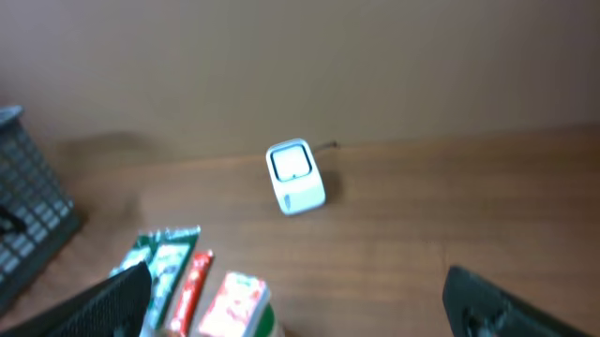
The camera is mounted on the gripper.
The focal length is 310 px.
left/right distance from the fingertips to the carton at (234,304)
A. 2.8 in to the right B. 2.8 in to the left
B. 2.8 in to the left
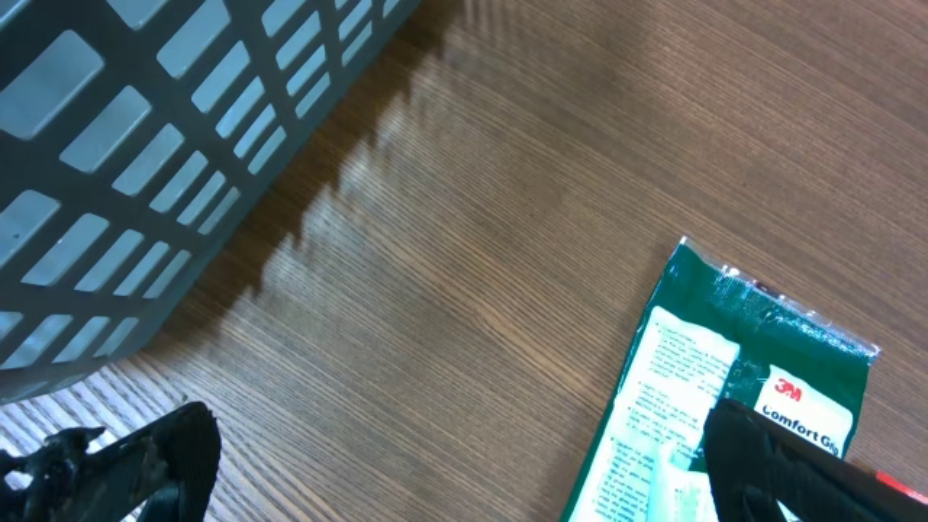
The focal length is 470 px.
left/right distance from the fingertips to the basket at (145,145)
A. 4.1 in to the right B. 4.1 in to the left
B. 4.1 in to the left
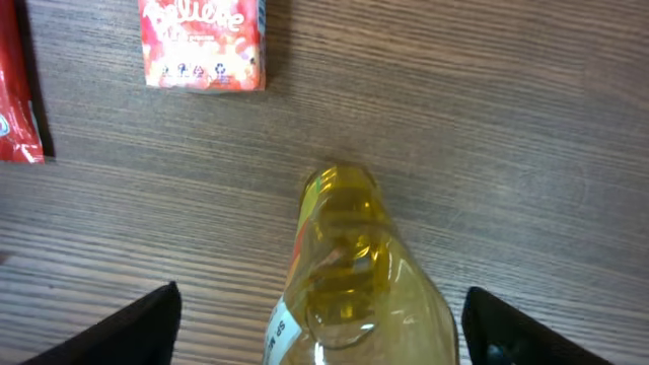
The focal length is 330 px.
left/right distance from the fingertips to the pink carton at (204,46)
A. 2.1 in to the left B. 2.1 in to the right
A. 2.1 in to the left
